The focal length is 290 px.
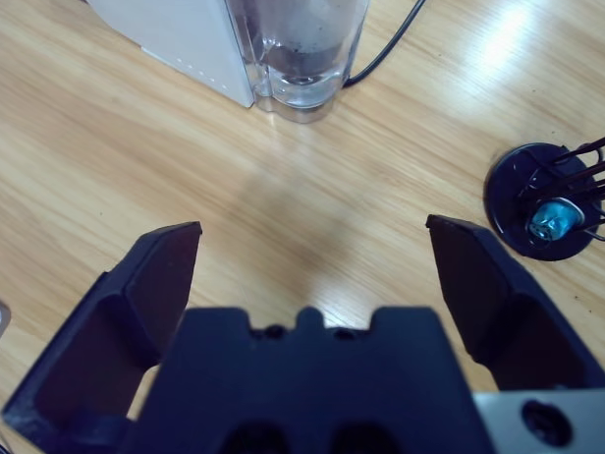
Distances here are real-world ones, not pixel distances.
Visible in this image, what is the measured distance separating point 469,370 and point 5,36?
55.5 cm

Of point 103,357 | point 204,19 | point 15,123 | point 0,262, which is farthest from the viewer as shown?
point 15,123

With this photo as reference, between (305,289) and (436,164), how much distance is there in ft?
0.558

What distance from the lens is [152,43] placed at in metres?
0.269

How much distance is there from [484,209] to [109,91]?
37.4 cm

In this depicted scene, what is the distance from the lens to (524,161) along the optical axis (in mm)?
269

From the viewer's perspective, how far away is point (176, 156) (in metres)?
0.277

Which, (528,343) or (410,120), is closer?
(528,343)

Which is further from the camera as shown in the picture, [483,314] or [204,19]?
[204,19]

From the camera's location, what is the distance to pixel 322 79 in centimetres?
22.7

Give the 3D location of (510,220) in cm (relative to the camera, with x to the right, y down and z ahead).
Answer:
(19.0, -0.6, 26.2)

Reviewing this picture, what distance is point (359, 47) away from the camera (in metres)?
0.295

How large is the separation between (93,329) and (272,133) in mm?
243

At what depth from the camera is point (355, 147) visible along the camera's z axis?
0.915 ft

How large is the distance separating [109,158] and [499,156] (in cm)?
36.8

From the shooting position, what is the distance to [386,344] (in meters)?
0.050

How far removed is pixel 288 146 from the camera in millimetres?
279

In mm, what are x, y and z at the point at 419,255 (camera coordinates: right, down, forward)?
(107, 26, 263)

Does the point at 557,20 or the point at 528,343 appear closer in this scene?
the point at 528,343

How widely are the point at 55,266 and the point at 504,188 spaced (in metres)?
0.413

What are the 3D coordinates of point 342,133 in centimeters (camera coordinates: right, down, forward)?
(3.8, -8.9, 28.1)

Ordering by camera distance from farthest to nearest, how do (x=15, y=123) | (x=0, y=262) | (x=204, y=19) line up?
(x=15, y=123)
(x=0, y=262)
(x=204, y=19)

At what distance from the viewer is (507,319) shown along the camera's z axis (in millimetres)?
73
